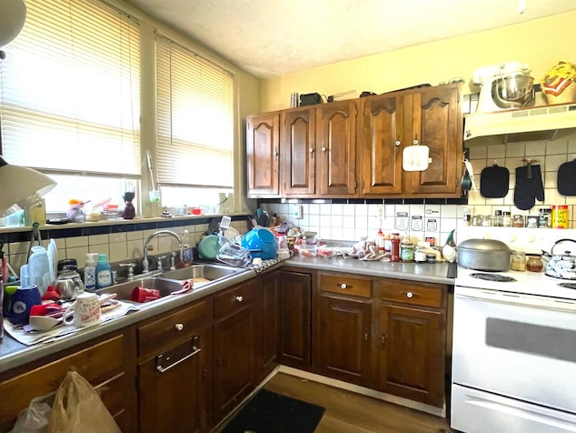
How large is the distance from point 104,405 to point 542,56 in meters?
3.09

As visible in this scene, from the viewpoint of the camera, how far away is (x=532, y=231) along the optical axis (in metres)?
2.04

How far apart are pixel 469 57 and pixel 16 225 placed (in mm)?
2947

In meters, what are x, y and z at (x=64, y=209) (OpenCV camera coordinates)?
(-1.22, -0.04, 1.70)

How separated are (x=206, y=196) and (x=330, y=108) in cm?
123

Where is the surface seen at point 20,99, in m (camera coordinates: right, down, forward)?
(-1.26, -0.55, 1.48)

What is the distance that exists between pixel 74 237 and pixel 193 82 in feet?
4.62

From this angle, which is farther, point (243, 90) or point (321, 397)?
point (243, 90)

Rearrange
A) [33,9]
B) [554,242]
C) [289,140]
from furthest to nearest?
[289,140], [554,242], [33,9]

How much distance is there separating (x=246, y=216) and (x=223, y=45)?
1432mm

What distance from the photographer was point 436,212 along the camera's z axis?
2399 millimetres

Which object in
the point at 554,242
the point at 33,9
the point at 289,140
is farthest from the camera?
the point at 289,140

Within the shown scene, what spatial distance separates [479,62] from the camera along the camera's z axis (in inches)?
88.3

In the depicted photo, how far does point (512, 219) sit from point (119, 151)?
2615 millimetres

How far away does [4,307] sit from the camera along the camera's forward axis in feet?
3.89

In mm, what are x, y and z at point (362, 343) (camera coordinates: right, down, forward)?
(506, 857, 2109)

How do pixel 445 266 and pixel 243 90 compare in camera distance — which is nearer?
pixel 445 266

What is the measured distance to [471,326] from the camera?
1.73 m

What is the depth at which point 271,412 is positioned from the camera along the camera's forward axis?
6.46 feet

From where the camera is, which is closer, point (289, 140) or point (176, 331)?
point (176, 331)

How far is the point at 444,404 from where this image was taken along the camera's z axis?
1954 millimetres

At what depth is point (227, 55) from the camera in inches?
102

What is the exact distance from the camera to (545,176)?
2.07 m
